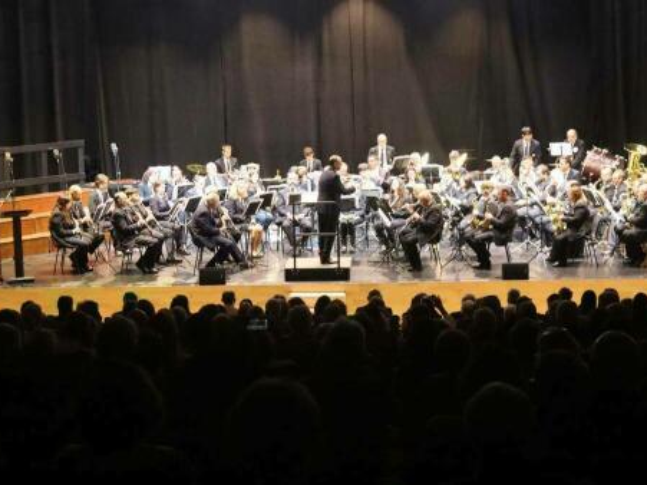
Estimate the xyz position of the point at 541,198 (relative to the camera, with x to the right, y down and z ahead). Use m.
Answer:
(3.17, -0.64, 15.00)

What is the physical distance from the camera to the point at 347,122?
22.0 meters

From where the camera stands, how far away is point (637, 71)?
781 inches

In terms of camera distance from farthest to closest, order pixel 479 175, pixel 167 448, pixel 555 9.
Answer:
1. pixel 555 9
2. pixel 479 175
3. pixel 167 448

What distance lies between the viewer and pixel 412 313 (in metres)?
7.69

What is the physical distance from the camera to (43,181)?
57.5ft

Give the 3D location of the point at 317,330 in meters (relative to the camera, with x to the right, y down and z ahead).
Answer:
(-0.04, 0.60, 7.03)

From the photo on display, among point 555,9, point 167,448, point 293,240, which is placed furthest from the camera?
point 555,9

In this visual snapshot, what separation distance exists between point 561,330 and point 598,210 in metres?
9.03

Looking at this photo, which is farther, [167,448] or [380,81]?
[380,81]

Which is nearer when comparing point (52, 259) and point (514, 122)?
point (52, 259)

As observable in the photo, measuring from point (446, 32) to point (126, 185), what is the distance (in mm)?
7849

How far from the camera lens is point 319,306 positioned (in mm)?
8836

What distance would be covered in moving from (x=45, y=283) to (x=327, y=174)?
4.10 metres

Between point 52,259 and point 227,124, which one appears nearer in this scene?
point 52,259

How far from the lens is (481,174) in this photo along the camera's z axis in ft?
59.6

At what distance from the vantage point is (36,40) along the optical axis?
2011cm

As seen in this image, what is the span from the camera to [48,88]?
20342 mm

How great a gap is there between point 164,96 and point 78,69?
1.83 meters

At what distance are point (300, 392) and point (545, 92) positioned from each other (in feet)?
62.8

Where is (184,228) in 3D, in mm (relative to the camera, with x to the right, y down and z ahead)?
(-2225, -218, 16737)

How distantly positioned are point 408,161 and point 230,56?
5.96m

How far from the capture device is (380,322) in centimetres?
733
